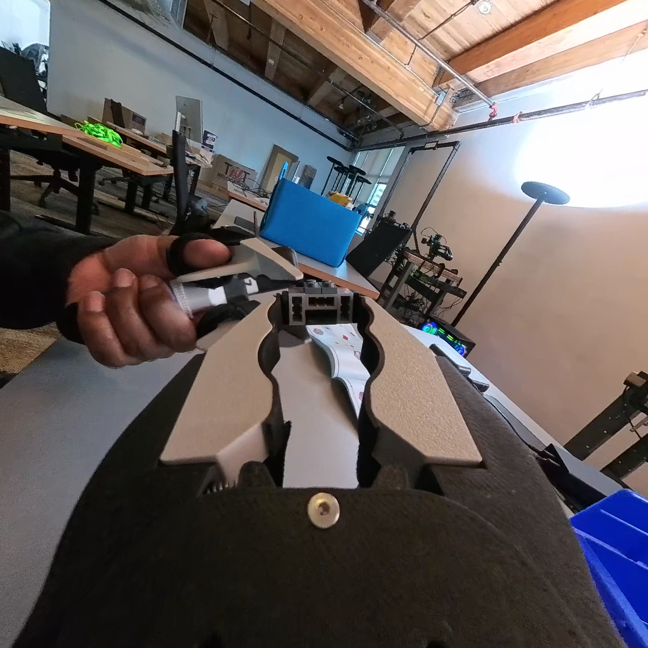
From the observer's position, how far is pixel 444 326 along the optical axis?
2589 millimetres

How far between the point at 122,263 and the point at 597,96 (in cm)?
390.5

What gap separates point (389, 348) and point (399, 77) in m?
5.371

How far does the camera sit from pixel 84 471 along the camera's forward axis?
0.164 m

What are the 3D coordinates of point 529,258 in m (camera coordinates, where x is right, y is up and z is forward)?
(2.059, 0.659, 2.730)

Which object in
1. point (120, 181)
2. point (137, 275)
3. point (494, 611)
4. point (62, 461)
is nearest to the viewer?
point (494, 611)

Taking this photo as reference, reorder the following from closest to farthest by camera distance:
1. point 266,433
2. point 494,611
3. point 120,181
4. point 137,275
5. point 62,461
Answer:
1. point 494,611
2. point 266,433
3. point 62,461
4. point 137,275
5. point 120,181

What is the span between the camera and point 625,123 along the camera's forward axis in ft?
7.501

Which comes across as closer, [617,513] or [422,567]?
[422,567]

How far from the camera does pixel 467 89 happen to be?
3942 mm

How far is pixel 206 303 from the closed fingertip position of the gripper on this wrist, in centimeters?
10.4

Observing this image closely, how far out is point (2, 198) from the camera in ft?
5.167

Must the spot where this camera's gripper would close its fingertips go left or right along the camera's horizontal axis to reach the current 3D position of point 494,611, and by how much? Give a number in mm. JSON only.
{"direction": "right", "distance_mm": 27}

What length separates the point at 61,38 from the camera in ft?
15.264

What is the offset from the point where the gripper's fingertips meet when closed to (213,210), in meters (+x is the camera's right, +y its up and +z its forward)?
(-1.952, 1.998, 4.666)

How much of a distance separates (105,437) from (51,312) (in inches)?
4.33

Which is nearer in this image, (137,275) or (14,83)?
(137,275)

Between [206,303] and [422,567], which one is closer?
[422,567]

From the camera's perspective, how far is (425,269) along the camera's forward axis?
9.363 feet

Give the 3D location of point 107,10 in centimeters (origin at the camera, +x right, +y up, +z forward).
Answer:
(-369.5, 535.4, 464.0)

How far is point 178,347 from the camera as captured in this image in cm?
19.1

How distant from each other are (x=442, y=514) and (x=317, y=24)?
17.127 feet

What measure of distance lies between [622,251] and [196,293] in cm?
312.9

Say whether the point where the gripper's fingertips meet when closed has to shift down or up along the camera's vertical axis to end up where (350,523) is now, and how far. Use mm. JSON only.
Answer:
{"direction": "down", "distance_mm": 51}

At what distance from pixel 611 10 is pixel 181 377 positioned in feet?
12.783

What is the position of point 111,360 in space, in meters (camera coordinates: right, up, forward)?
(-0.140, -0.024, 0.180)

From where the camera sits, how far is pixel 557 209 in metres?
2.614
